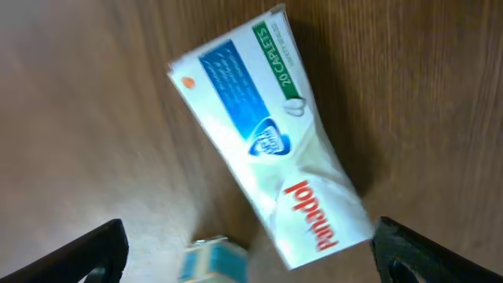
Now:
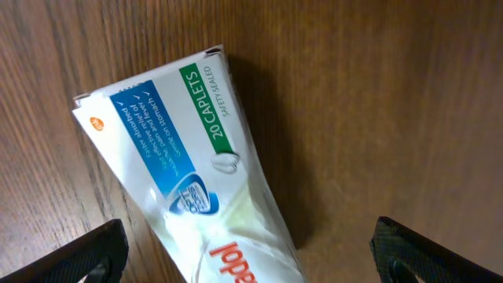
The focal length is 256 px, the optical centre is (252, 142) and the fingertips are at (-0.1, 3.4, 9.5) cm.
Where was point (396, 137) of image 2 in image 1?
[450, 78]
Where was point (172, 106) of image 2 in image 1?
[248, 59]
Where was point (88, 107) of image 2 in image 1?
[181, 68]
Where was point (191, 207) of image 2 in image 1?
[267, 149]
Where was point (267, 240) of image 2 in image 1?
[334, 177]
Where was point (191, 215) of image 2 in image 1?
[267, 156]
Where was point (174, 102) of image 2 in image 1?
[250, 56]
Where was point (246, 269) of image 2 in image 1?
[317, 205]
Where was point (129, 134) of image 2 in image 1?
[215, 88]
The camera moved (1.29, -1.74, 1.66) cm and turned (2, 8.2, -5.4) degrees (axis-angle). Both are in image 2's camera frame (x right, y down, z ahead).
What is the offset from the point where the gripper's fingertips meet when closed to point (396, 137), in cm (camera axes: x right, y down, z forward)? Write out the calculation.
In image 1: (450, 78)
Lens distortion: small
Without the rotation = (450, 78) rotated by (-2, -8.2, 5.4) degrees = (400, 108)
Disparity in y = 108 - 137 = -29 px
Pixels from centre = 108 - 142 = -34 px
Depth = (focal length · move down - pixels from centre · move ahead) / disparity = (256 · (-1.74) - (-34) · 1.66) / (-29) = (-445.44 - (-56.44)) / (-29) = -389 / (-29) = 13.4 cm
Right of the camera = (x - centre x) · depth / focal length = (396 - 252) · 13.4 / 256 = 7.5 cm
Down from the camera = (y - centre y) · depth / focal length = (137 - 142) · 13.4 / 256 = -0.3 cm
Offset = (right, down, depth) - fingertips = (7.5, -0.3, 13.4) - (-0.1, 3.4, 9.5) = (7.6, -3.7, 3.9) cm
Would closing now pinch that exact spot? no
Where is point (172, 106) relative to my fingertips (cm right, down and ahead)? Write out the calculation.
In image 1: (248, 59)
Lens distortion: small
Without the rotation = (248, 59) rotated by (-2, -8.2, 5.4) degrees = (219, 66)
Disparity in x = 219 - 172 = 47 px
Pixels from centre = 219 - 252 = -33 px
Depth = (focal length · move right - pixels from centre · move ahead) / disparity = (256 · 1.29 - (-33) · 1.66) / 47 = (330.24 - (-54.78)) / 47 = 385.02 / 47 = 8.2 cm
Right of the camera = (x - centre x) · depth / focal length = (172 - 252) · 8.2 / 256 = -2.6 cm
Down from the camera = (y - centre y) · depth / focal length = (106 - 142) · 8.2 / 256 = -1.2 cm
Offset = (right, down, depth) - fingertips = (-2.6, -1.2, 8.2) - (-0.1, 3.4, 9.5) = (-2.5, -4.6, -1.3) cm
Would closing now pinch that exact spot? no
